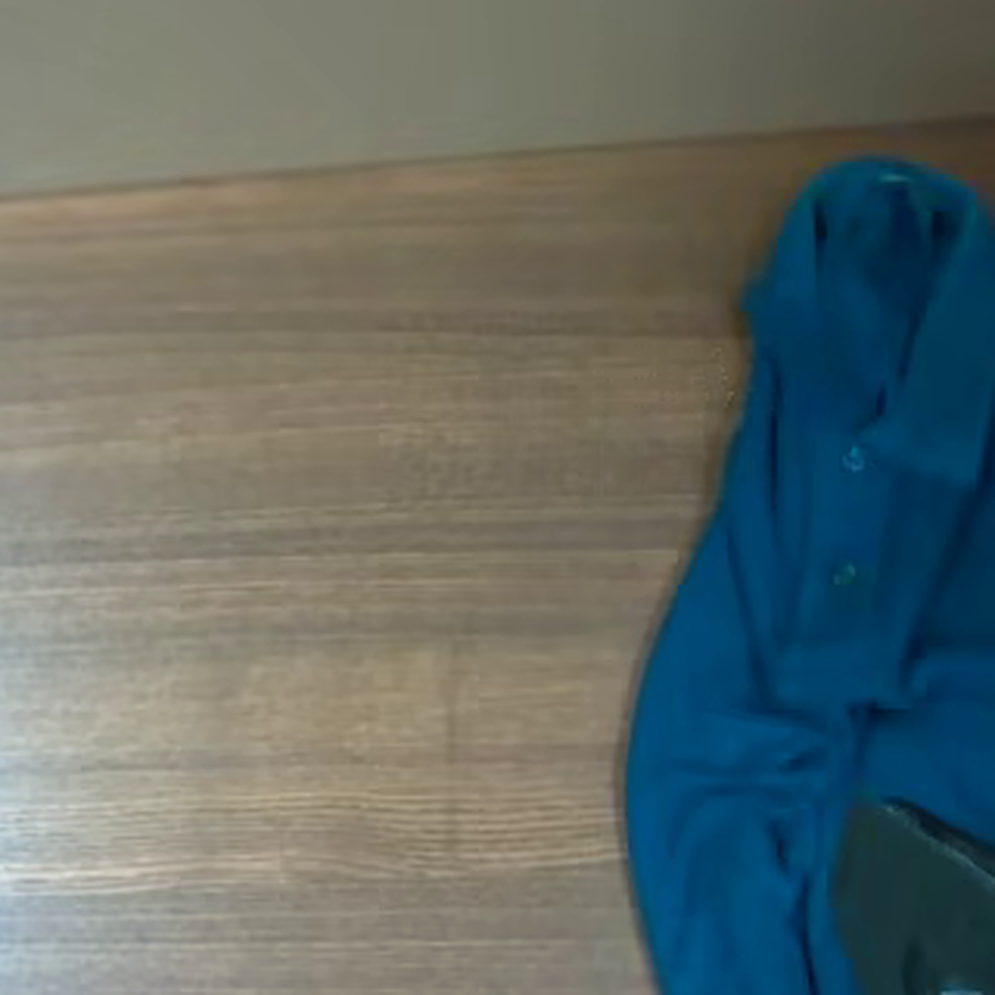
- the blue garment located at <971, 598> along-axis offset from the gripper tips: 0.316 metres
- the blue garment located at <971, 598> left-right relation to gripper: Right
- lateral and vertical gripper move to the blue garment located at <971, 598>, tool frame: Right 0.269 metres; down 0.168 metres
